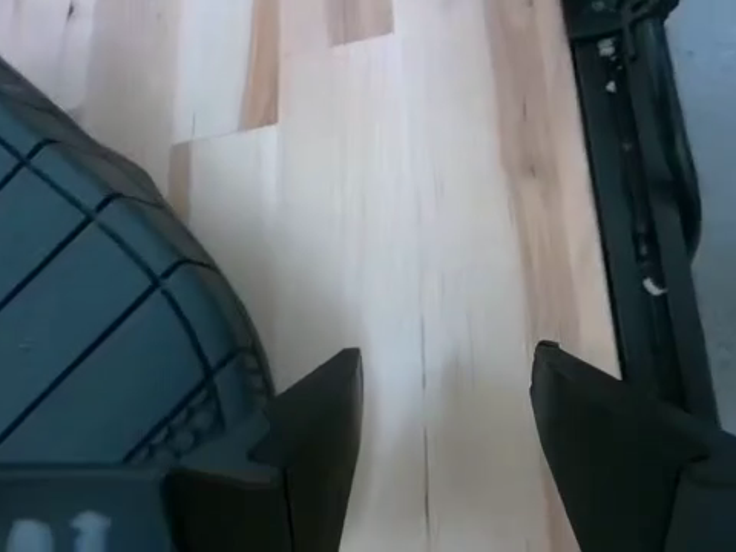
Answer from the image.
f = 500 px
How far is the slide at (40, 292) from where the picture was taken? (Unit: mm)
126 mm or so.

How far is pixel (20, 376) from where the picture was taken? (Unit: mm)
124 mm or so.

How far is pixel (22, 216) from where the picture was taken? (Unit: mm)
130 mm or so.

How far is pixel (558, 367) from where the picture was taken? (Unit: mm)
90 mm or so.

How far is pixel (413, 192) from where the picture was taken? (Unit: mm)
151 mm or so.

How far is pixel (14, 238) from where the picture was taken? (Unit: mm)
130 mm or so.

